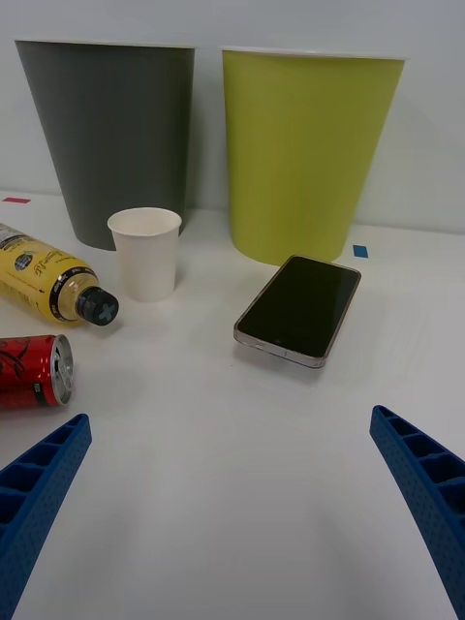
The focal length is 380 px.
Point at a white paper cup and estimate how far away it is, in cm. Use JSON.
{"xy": [145, 252], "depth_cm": 36.3}
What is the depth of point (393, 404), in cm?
30.4
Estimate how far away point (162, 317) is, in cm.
38.7
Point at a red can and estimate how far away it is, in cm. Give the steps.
Position in the image: (31, 370)
Opposite edges: (36, 336), (36, 405)
Apparent span = 405 − 336 = 69 px
Real span ≈ 4.8 cm
Depth = focal length × real span ÷ apparent span = 380 × 4.8 ÷ 69 = 26.4 cm
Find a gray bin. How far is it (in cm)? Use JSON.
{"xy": [110, 136], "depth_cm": 41.3}
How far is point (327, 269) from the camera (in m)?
0.403
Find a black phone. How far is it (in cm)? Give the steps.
Position in the image: (299, 308)
Opposite edges: (261, 291), (341, 324)
Apparent span = √((341 − 261)² + (324 − 291)²) = 87 px
Real span ≈ 8.1 cm
Depth = focal length × real span ÷ apparent span = 380 × 8.1 ÷ 87 = 35.4 cm
